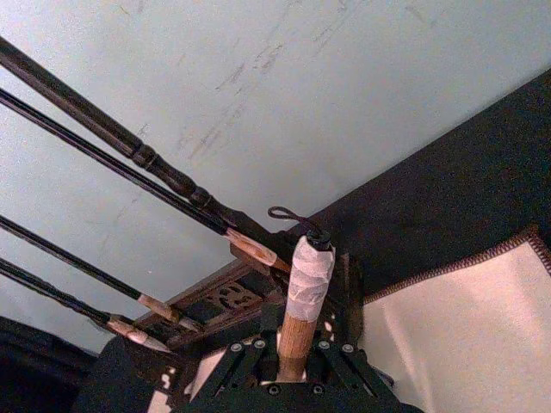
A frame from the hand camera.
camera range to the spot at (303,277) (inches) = 4.9
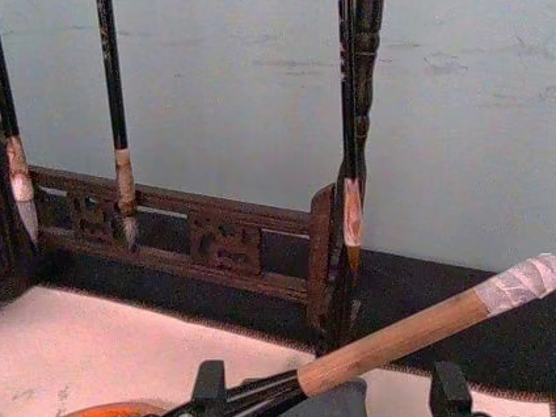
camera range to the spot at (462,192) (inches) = 16.7
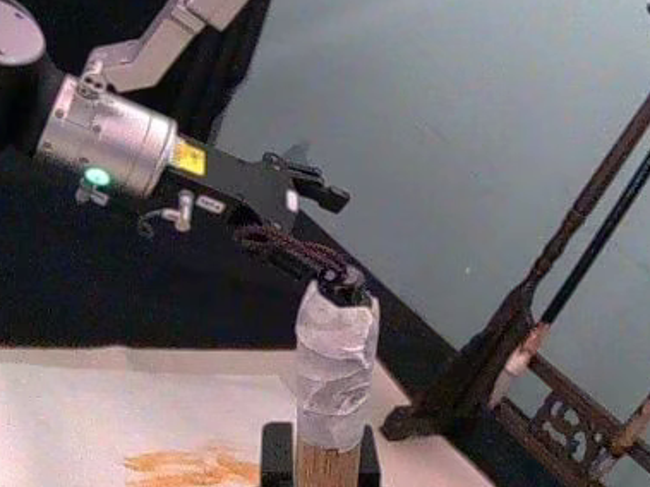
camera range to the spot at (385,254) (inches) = 32.6
